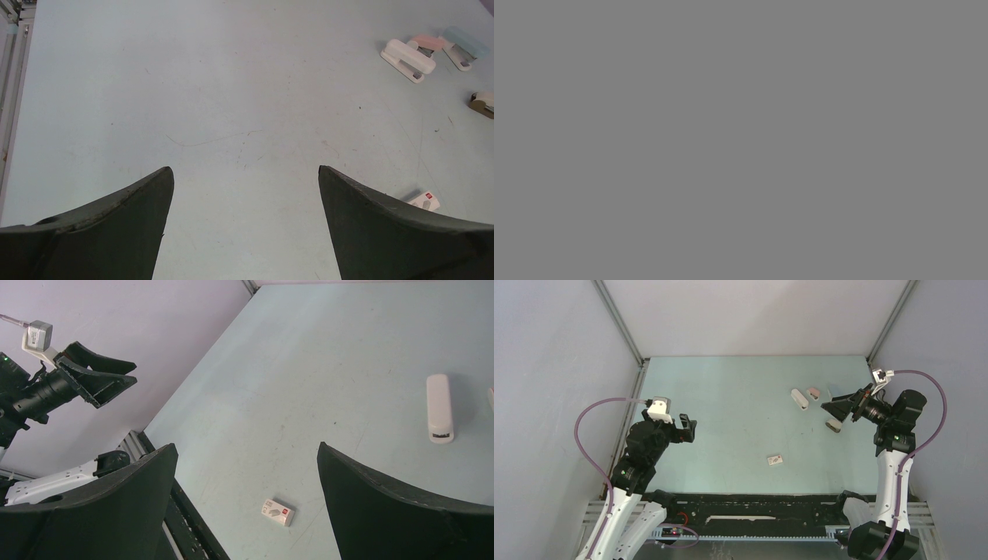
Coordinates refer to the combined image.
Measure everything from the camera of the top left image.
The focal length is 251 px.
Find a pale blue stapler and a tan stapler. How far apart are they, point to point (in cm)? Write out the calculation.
Pale blue stapler: at (465, 48), depth ≈ 54.7 cm
Tan stapler: at (482, 103), depth ≈ 50.5 cm
Difference across the image ≈ 13.0 cm
Depth difference = 54.7 - 50.5 = 4.2 cm
Total distance = sqrt(difference across the image^2 + depth difference^2) = sqrt(13.0^2 + 4.2^2) = 13.7 cm
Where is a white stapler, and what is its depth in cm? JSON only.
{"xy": [408, 57], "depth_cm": 51.3}
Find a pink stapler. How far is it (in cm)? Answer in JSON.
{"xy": [428, 42], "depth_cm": 53.9}
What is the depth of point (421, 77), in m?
0.53
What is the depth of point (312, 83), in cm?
50.2
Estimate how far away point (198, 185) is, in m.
0.39
